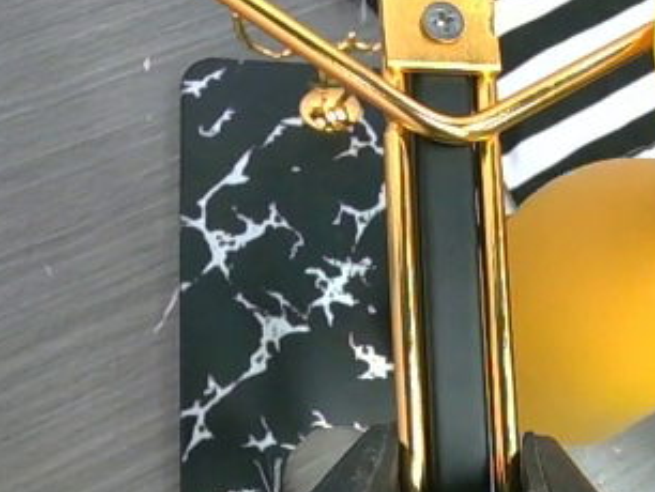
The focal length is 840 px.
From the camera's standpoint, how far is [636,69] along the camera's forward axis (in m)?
0.459

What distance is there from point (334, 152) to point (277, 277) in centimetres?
6.8

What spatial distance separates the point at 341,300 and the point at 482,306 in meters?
0.270

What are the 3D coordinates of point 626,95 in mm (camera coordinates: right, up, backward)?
(164, 84, -454)

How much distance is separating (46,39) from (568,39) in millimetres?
265

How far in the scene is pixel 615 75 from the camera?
45.6 cm

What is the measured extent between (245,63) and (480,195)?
1.011 feet

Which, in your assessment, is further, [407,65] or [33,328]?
[33,328]

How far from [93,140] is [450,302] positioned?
1.087ft

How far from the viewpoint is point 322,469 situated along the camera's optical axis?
38.1cm

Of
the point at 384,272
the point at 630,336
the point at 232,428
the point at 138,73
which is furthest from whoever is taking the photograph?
the point at 138,73

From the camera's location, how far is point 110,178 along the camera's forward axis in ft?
1.403

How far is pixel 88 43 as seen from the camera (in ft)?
1.458

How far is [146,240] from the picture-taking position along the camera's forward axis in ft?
1.382

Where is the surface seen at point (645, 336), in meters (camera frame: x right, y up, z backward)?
(0.081, -0.023, -0.204)

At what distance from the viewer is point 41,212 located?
0.421m

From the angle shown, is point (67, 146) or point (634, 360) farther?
point (67, 146)

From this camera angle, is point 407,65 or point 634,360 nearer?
point 407,65

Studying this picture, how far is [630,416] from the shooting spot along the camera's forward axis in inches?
8.97

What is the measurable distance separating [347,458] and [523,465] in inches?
1.04

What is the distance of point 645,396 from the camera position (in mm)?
216

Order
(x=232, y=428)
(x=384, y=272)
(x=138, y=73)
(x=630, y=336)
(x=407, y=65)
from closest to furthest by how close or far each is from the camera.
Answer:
(x=407, y=65), (x=630, y=336), (x=232, y=428), (x=384, y=272), (x=138, y=73)

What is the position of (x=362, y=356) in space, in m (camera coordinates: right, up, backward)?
(0.017, -0.052, -0.395)
